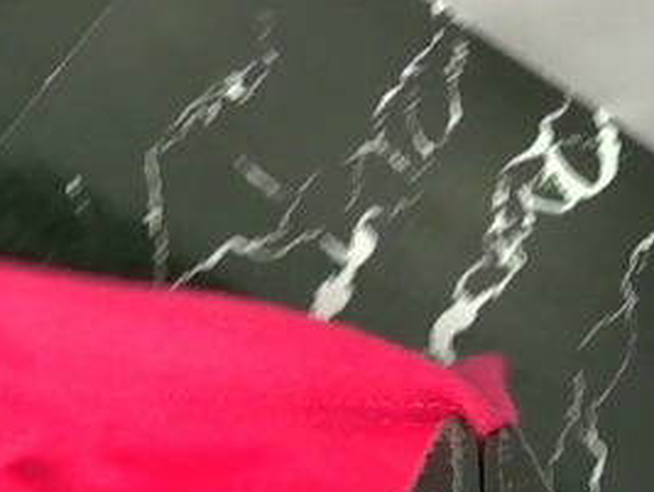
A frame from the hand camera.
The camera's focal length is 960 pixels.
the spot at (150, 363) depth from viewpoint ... 22.6 centimeters
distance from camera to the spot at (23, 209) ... 26.6 centimeters
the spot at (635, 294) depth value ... 26.9 centimeters
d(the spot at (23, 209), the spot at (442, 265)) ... 11.0 centimeters
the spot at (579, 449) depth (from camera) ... 25.8 centimeters
